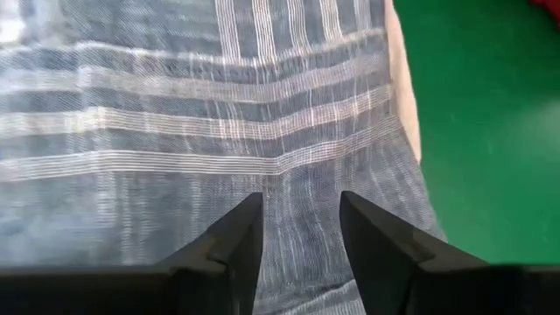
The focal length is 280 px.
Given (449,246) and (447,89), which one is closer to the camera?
(449,246)

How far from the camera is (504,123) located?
9.03 inches

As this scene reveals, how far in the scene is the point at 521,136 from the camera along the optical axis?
0.749ft

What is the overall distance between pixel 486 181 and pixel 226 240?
0.752 ft

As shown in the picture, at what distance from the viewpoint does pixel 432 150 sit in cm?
22.0

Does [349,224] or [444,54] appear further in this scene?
[444,54]

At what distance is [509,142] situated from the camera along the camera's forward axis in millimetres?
226

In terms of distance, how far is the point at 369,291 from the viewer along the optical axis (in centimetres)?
8.1

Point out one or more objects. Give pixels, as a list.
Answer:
- cloth [219, 131]

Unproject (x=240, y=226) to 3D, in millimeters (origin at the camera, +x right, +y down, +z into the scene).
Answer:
(-10, 17, 73)

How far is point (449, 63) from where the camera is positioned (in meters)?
0.24

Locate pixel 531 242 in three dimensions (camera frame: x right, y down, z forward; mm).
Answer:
(188, 63, 208)

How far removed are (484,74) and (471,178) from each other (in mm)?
93

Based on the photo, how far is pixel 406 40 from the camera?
0.24 m

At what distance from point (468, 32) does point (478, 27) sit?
11 millimetres

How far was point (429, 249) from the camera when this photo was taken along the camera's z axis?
0.06m
